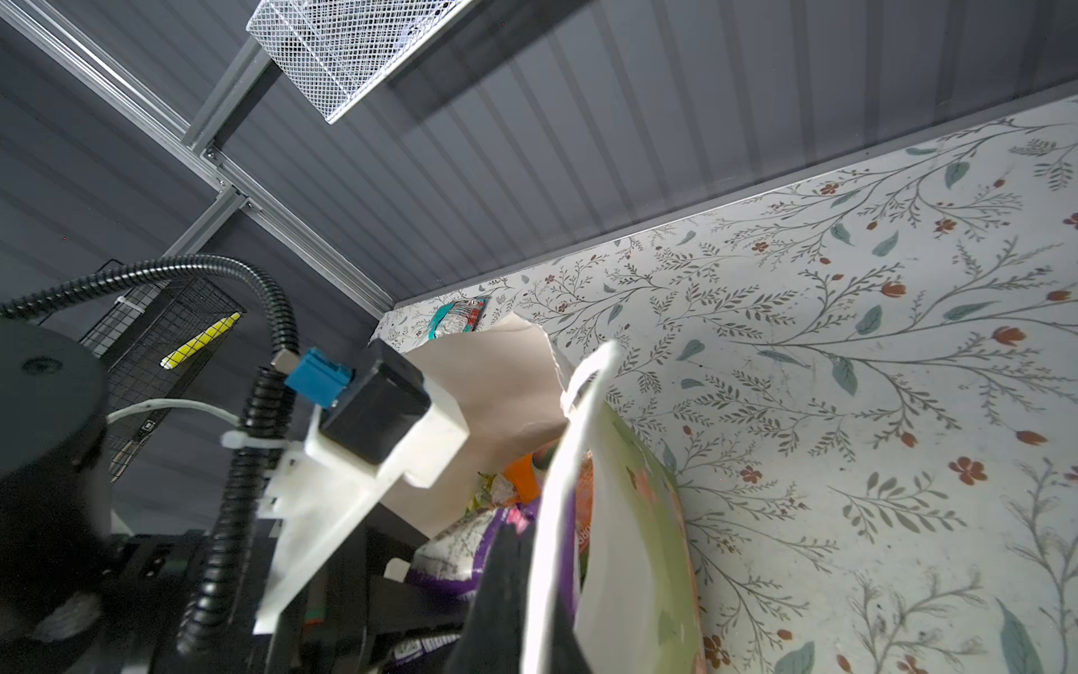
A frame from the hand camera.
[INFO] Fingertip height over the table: 288 mm
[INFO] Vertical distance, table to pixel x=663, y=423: 0 mm
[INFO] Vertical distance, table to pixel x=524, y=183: 119 mm
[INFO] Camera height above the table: 374 mm
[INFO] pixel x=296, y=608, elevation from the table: 284 mm
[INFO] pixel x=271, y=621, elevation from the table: 288 mm
